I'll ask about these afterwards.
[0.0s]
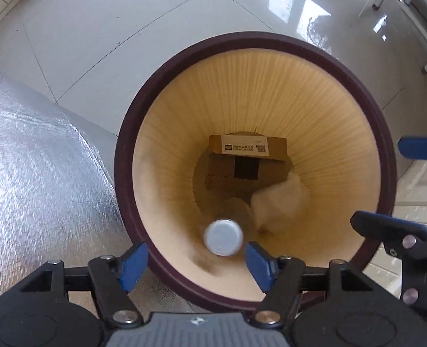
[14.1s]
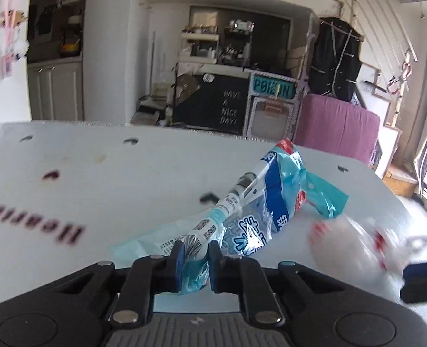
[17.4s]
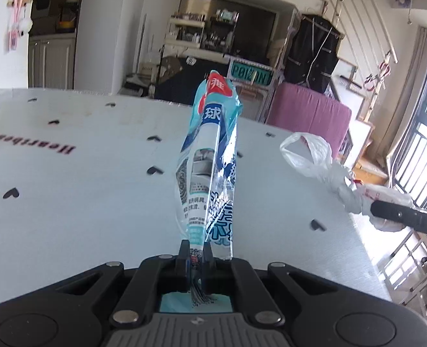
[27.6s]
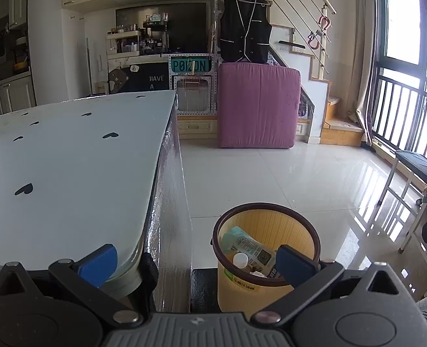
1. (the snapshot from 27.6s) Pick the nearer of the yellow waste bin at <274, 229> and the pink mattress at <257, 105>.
The yellow waste bin
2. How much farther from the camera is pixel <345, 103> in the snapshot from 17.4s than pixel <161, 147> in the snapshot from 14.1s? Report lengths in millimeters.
1605 mm
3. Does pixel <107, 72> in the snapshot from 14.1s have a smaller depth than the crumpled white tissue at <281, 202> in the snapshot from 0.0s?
No
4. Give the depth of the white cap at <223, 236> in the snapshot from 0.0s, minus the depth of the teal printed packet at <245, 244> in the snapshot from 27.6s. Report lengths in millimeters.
-326 mm
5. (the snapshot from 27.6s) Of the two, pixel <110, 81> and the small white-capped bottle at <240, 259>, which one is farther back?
Pixel <110, 81>
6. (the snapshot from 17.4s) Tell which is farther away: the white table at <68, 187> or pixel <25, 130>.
Pixel <25, 130>
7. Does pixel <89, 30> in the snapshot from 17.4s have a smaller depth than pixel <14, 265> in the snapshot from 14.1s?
No
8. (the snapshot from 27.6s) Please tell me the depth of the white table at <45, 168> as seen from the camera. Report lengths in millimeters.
266 mm
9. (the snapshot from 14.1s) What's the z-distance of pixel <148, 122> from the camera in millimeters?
2111 mm
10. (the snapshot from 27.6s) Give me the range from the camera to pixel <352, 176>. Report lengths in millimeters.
1903 mm
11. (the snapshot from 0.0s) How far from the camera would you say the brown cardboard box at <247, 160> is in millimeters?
395 mm
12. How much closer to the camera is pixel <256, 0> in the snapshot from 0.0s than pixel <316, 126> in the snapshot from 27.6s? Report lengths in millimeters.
1623 mm
